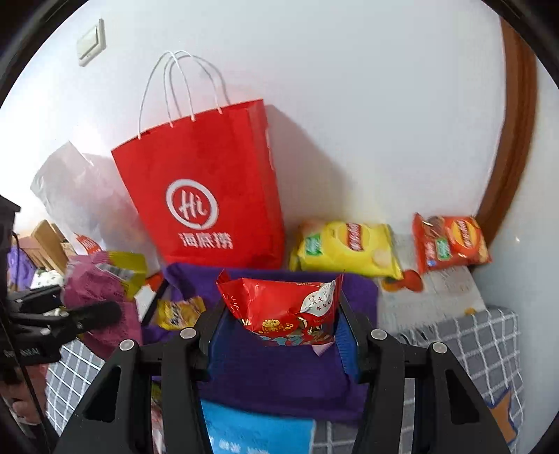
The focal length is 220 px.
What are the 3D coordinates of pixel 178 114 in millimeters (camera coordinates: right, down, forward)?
(-179, -211, 289)

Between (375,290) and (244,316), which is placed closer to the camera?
(244,316)

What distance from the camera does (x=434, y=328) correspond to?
0.249 m

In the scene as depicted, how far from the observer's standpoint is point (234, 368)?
255mm

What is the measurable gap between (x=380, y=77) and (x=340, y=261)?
1.025 feet

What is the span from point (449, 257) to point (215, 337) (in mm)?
426

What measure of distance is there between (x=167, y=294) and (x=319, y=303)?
358mm

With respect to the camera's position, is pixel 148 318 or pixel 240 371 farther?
pixel 148 318

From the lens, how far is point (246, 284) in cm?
9.5

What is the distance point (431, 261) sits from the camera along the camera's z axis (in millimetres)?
334

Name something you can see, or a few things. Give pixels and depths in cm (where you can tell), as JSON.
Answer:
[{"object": "white grid", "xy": [486, 346]}, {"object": "small yellow packet", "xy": [180, 313], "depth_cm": 28.1}, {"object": "red snack packet", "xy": [283, 307], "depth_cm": 8.9}]

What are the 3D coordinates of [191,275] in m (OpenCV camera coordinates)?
(-0.173, 0.070, 0.375)

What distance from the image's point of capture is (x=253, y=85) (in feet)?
0.868

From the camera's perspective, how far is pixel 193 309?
0.987 feet

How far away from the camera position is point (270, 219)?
1.014ft

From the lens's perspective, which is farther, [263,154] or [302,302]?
[263,154]

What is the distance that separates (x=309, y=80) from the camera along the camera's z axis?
0.256 m

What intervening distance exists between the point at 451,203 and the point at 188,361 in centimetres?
52.2
